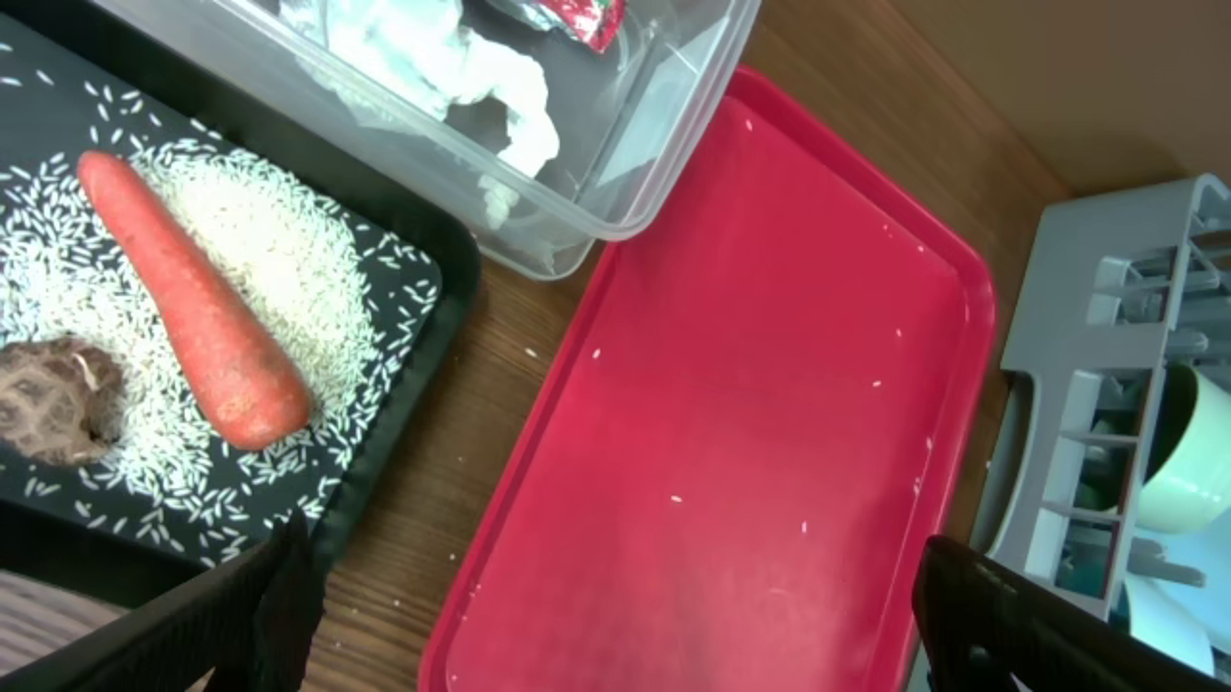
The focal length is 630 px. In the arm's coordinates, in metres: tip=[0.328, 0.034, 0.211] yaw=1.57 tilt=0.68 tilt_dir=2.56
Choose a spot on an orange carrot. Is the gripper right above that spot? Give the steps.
Orange carrot: at (254, 396)
Where the gripper would land: (418, 458)
Error right in the image ≈ -0.067 m
Error up in the image ≈ 0.028 m
Image right, in the arm's axes = (cos(yaw), sin(yaw)) = (cos(1.57), sin(1.57)) = (0.001, 1.000)
Image up, in the arm's axes = (-sin(yaw), cos(yaw)) = (-1.000, 0.001)
Move = error right × image right + error up × image up = -0.067 × (0.001, 1.000) + 0.028 × (-1.000, 0.001) = (-0.028, -0.067) m
Target = tip + move = (0.328, 0.034) + (-0.028, -0.067) = (0.300, -0.033) m
Length of the move = √((-0.028)² + (-0.067)²) = 0.073 m
Lined up (within 0.02 m)? 0.073 ≥ 0.02, so no
